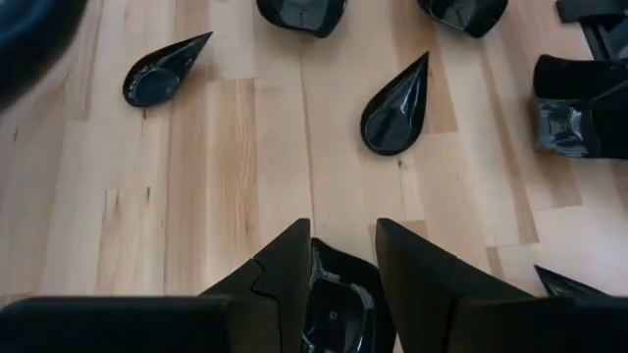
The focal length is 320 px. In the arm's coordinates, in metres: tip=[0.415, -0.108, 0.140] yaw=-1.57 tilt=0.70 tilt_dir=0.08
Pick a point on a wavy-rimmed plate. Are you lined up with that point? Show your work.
Wavy-rimmed plate: pixel (339, 313)
Going straight down, the gripper lands at: (343, 266)
Error right in the picture ≈ -0.004 m
Error up in the picture ≈ -0.032 m
Picture right, in the arm's axes = (cos(yaw), sin(yaw)) = (cos(-1.57), sin(-1.57)) = (0.001, -1.000)
Picture up, in the arm's axes = (-sin(yaw), cos(yaw)) = (1.000, 0.001)
Move = error right · picture right + error up · picture up = -0.004 · (0.001, -1.000) + (-0.032) · (1.000, 0.001) = (-0.032, 0.004) m
New position = tip + move = (0.415, -0.108) + (-0.032, 0.004) = (0.383, -0.104) m
Length of the move = √((-0.032)² + 0.004²) = 0.032 m
Lined up (within 0.02 m)? 0.032 ≥ 0.02, so no
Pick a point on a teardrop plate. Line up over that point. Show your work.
Teardrop plate: pixel (394, 98)
Going straight down, the gripper lands at: (343, 266)
Error right in the picture ≈ 0.048 m
Error up in the picture ≈ 0.139 m
Picture right, in the arm's axes = (cos(yaw), sin(yaw)) = (cos(-1.57), sin(-1.57)) = (0.001, -1.000)
Picture up, in the arm's axes = (-sin(yaw), cos(yaw)) = (1.000, 0.001)
Move = error right · picture right + error up · picture up = 0.048 · (0.001, -1.000) + 0.139 · (1.000, 0.001) = (0.139, -0.048) m
New position = tip + move = (0.415, -0.108) + (0.139, -0.048) = (0.554, -0.156) m
Length of the move = √(0.139² + (-0.048)²) = 0.147 m
Lined up already (within 0.02 m)? 0.147 ≥ 0.02, so no
